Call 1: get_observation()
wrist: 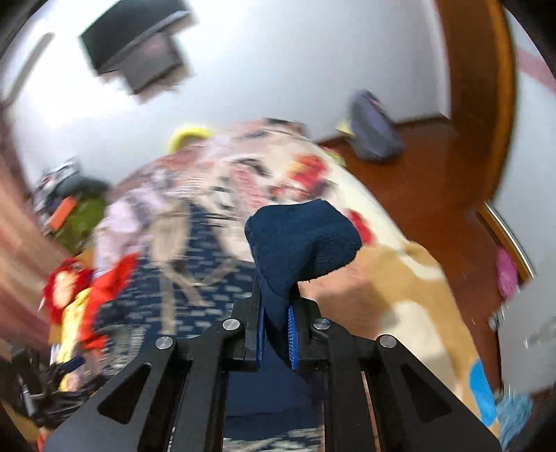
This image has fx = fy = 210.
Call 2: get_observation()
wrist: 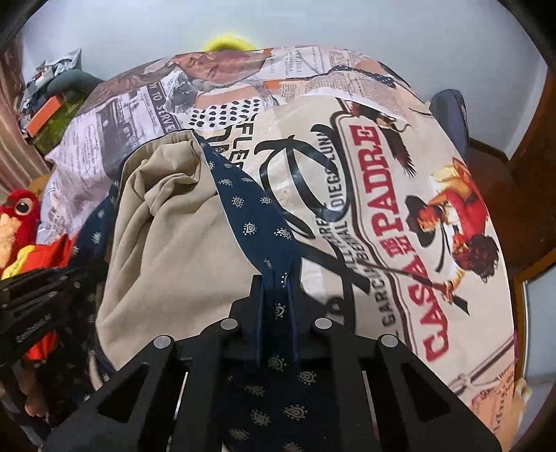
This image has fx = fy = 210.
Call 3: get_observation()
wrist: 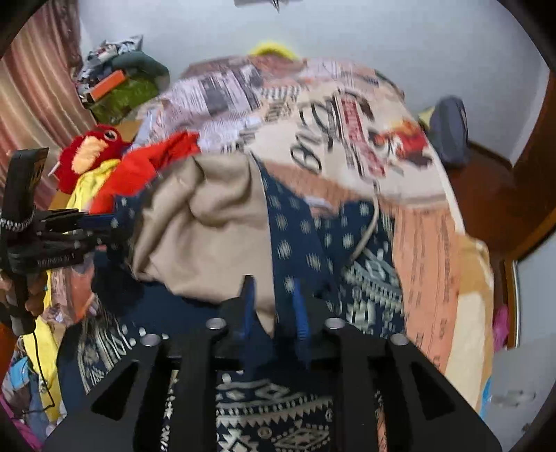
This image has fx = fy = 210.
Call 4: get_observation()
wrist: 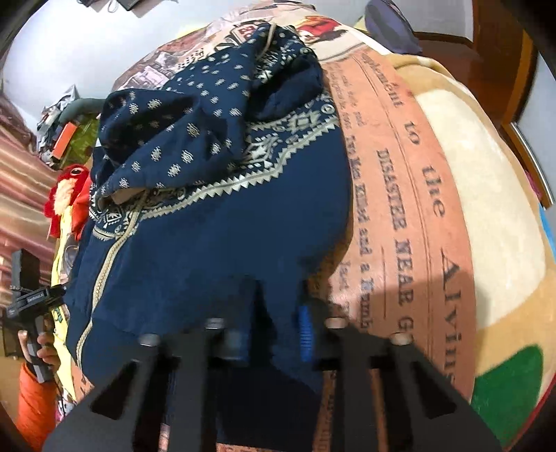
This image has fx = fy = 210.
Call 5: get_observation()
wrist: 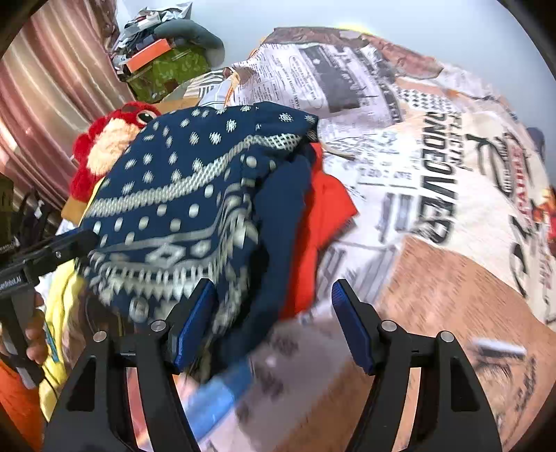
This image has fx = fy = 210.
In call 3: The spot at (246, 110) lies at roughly 506 millimetres from the camera.
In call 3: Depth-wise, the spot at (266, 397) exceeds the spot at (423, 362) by 94 millimetres.
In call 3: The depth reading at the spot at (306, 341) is 71 millimetres.
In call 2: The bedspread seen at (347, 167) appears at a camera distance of 199 millimetres.
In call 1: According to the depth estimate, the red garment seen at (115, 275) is 447 millimetres from the camera.
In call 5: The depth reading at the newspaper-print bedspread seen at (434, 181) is 162 millimetres.
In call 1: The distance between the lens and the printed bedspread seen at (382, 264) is 278 millimetres.
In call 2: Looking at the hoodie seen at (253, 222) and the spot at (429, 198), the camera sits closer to the hoodie seen at (253, 222).
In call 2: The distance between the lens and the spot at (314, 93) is 227 millimetres.
